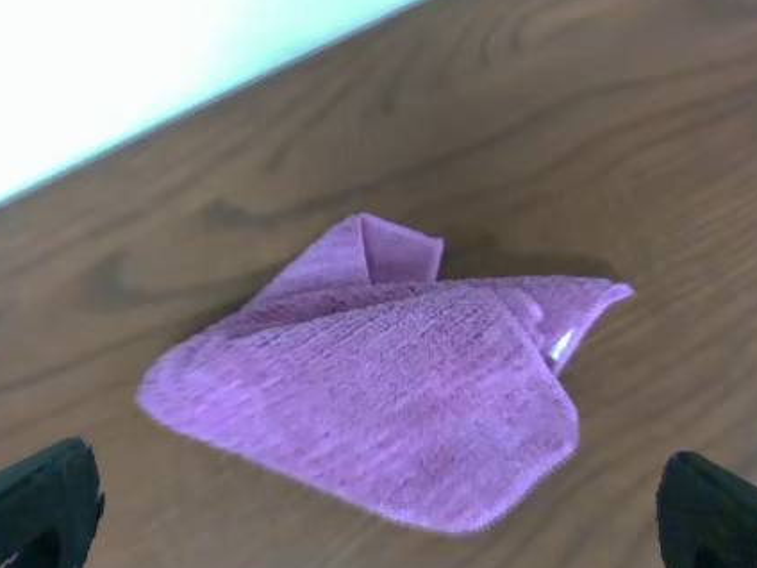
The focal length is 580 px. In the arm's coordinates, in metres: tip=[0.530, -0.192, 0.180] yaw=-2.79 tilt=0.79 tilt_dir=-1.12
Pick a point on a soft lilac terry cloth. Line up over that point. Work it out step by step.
Soft lilac terry cloth: pixel (370, 381)
Spot straight below the gripper: (412, 494)
Error right in the picture ~ -0.017 m
Error up in the picture ~ 0.044 m
Picture right, in the arm's axes = (cos(yaw), sin(yaw)) = (cos(-2.79), sin(-2.79)) = (-0.939, -0.344)
Picture up, in the arm's axes = (-sin(yaw), cos(yaw)) = (0.344, -0.939)
Move = error right * picture right + error up * picture up = -0.017 * (-0.939, -0.344) + 0.044 * (0.344, -0.939) = (0.031, -0.035) m
New position = tip + move = (0.530, -0.192) + (0.031, -0.035) = (0.561, -0.227) m
Distance to move = sqrt(0.031**2 + (-0.035)**2) = 0.047 m
Lined up to begin with (within 0.02 m)? 0.047 >= 0.02, so no
